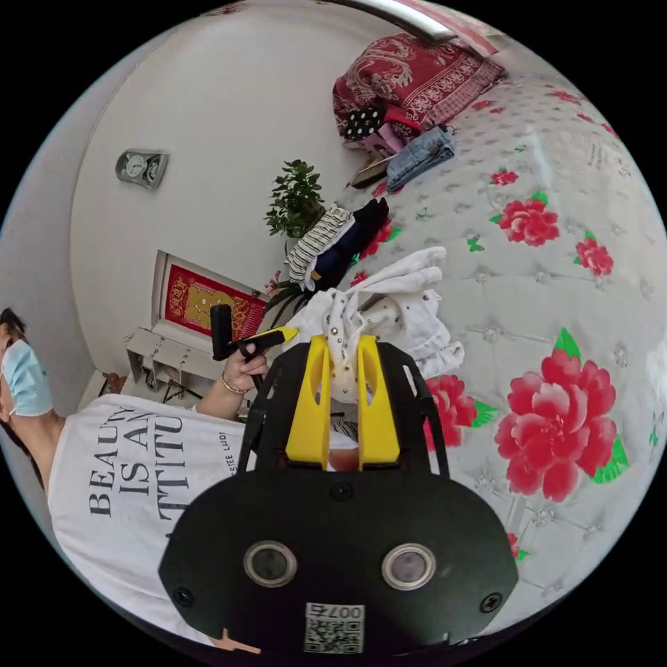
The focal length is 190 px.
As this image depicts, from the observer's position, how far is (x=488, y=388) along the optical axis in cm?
28.7

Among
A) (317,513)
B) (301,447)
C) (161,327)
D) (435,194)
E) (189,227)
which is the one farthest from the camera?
(161,327)

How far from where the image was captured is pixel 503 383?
0.266 meters

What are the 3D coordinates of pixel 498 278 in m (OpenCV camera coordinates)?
(0.365, -0.135, 0.328)

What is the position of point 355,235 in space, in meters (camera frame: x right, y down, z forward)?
(0.096, -0.460, 0.789)

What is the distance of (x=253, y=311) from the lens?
7.624ft

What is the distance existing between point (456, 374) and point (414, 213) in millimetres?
639

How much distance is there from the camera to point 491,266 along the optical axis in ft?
1.143

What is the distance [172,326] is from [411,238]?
299.0cm

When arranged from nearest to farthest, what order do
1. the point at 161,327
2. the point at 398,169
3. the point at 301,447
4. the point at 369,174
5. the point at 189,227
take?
the point at 301,447 → the point at 398,169 → the point at 369,174 → the point at 189,227 → the point at 161,327

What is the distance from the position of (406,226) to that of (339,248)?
0.305 metres

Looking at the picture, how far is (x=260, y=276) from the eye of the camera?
1826mm

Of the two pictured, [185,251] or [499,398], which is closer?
[499,398]

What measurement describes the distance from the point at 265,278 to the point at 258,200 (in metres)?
0.754

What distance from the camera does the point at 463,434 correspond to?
11.58 inches

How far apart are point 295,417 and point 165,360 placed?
3098 millimetres

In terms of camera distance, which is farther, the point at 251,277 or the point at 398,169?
the point at 251,277

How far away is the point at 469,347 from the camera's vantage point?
1.153ft

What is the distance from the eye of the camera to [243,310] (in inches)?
89.99

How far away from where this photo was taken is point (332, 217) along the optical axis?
77.1cm

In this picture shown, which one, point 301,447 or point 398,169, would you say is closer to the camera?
point 301,447

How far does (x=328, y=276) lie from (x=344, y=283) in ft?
0.267

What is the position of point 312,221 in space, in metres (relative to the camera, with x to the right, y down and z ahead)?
(-0.134, -0.739, 1.090)
